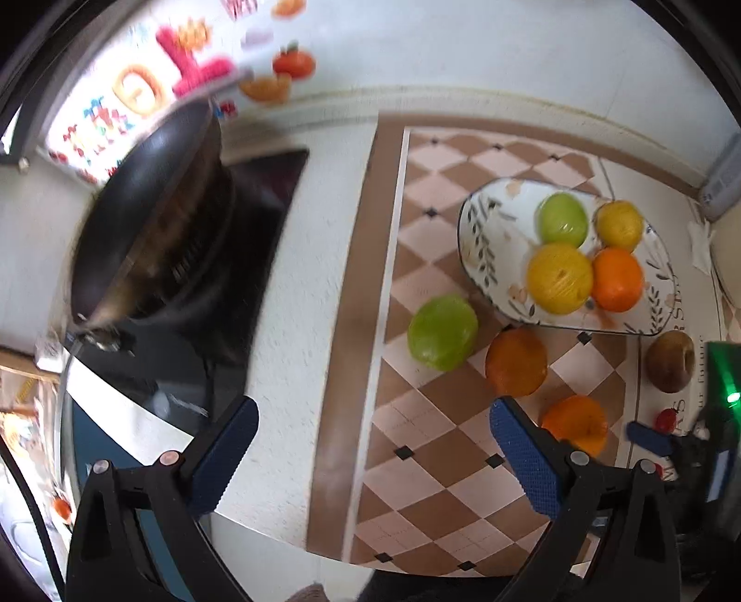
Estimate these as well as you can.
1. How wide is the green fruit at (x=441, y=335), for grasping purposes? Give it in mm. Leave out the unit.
51
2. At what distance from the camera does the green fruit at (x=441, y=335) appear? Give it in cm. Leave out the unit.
20.5
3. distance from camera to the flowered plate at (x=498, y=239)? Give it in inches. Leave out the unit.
10.1
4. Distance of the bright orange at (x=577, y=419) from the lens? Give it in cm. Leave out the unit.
16.8
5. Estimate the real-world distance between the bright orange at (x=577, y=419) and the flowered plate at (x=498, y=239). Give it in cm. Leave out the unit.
18.3
